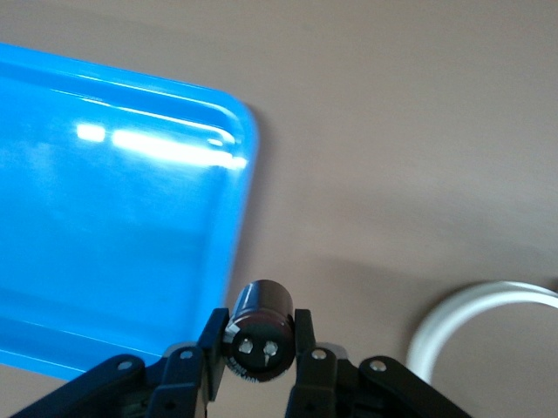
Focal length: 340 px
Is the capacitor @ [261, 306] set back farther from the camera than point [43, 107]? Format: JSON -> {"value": false}
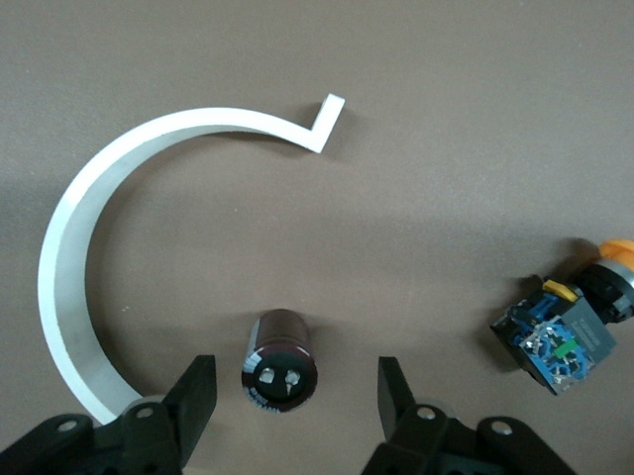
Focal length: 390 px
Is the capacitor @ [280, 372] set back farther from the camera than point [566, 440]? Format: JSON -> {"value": false}
